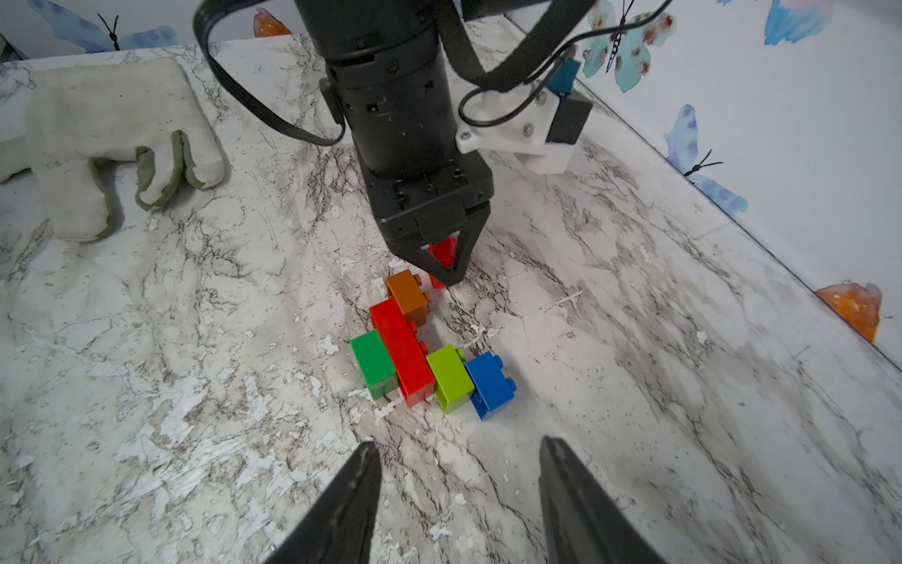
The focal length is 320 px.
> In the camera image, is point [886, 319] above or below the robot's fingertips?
Point [886, 319] appears above the robot's fingertips in the camera image.
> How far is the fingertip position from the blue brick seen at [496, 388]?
0.108 metres, roughly.
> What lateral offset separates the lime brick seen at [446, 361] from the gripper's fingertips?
About 0.006 metres to the left.
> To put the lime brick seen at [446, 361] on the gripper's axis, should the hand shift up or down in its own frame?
Shift down.
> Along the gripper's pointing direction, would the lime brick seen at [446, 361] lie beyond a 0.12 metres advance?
no
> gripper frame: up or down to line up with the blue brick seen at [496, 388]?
Shift down.
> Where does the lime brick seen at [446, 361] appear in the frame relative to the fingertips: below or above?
In the frame, the lime brick seen at [446, 361] is above the fingertips.
